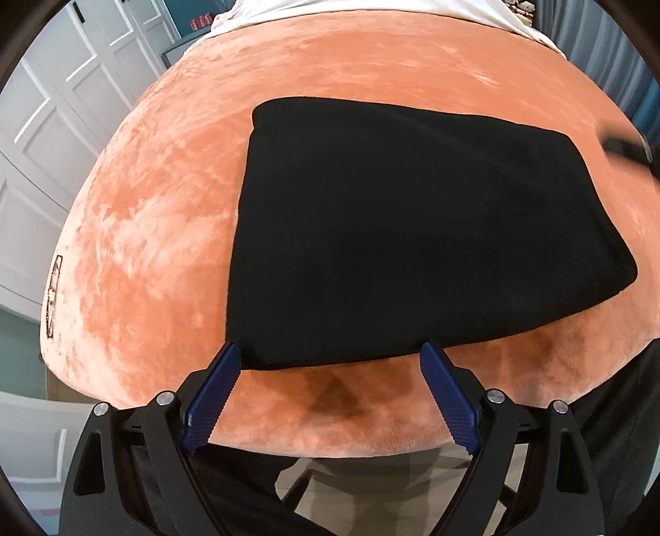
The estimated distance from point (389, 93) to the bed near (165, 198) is thirty centimetres.
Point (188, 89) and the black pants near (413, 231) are fifty-five centimetres apart.
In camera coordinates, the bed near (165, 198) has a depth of twenty-four centimetres.
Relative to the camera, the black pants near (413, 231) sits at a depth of fourteen centimetres.
